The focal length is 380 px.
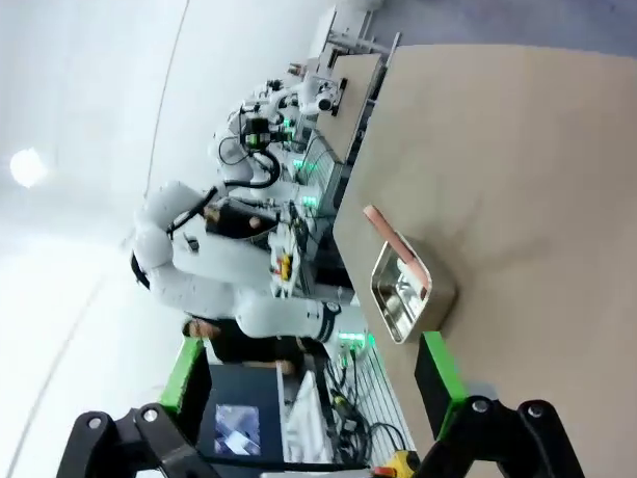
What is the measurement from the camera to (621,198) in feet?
0.909

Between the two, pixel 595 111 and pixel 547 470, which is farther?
pixel 595 111

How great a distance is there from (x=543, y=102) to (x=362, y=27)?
4918 millimetres

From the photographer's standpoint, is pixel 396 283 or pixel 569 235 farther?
pixel 396 283

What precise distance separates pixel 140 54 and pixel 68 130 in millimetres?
1310

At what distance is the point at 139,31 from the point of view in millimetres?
3624

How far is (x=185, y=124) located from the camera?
14.303ft

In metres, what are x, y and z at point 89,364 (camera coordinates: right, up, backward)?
(-1.893, -1.027, -2.601)

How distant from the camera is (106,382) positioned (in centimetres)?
253.0

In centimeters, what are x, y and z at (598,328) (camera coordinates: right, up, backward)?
(26.3, -8.3, -27.8)

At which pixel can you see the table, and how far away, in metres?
[526,179], 0.421 metres

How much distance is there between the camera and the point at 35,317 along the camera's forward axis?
2705mm

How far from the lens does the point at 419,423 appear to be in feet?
1.680

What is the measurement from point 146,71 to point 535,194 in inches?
181.91

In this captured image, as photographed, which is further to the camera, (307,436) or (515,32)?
(515,32)

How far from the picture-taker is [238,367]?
1.410m

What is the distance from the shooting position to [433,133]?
67.9 cm

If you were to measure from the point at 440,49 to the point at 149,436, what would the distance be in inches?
32.41
